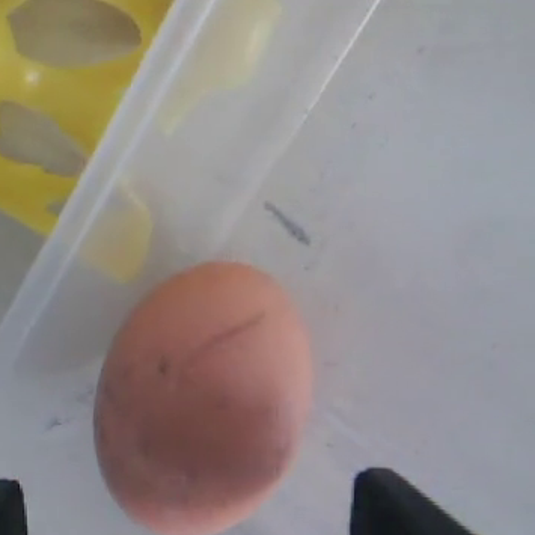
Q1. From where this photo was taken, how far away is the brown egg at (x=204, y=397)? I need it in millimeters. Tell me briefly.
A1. Measured from the camera, the brown egg at (x=204, y=397) is 140 mm away.

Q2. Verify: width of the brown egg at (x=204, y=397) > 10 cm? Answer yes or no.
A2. No

